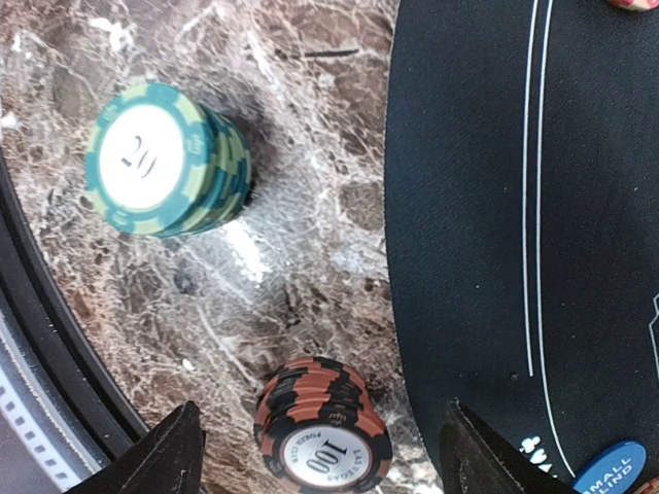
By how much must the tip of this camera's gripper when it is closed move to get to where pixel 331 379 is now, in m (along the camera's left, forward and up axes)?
(-0.003, 0.009, 0.012)

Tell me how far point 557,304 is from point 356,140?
0.087 m

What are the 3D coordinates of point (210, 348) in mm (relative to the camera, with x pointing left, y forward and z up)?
(39, 120, -36)

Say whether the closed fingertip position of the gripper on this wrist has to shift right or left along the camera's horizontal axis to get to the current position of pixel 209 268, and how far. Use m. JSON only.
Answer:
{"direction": "left", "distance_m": 0.037}

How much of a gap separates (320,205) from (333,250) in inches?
0.57

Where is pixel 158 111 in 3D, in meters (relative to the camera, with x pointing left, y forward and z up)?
(0.040, 0.077, 0.034)

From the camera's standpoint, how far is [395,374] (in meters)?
0.113

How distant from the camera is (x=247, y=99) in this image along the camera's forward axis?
0.104 meters

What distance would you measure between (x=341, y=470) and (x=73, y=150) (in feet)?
0.484

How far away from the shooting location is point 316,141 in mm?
104

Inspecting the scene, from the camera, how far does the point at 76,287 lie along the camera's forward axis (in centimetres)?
12.3

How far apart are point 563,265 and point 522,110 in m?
0.052

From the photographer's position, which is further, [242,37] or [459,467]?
[242,37]

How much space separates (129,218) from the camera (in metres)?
0.082

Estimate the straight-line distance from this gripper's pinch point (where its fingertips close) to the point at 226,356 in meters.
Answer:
0.045

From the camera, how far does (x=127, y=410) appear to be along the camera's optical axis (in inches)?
5.15

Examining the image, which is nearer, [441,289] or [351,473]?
[351,473]

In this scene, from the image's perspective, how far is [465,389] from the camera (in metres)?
0.110

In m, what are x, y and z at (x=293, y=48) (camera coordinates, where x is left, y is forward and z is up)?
(0.008, 0.099, 0.063)

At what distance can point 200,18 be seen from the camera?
0.329ft

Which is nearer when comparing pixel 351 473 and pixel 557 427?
pixel 351 473

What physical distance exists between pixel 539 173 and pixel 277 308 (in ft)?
0.313

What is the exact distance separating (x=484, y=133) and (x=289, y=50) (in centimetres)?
6.6

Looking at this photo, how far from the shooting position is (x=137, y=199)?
81 millimetres

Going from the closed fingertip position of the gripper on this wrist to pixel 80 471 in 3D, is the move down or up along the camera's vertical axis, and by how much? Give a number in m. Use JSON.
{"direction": "down", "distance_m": 0.078}
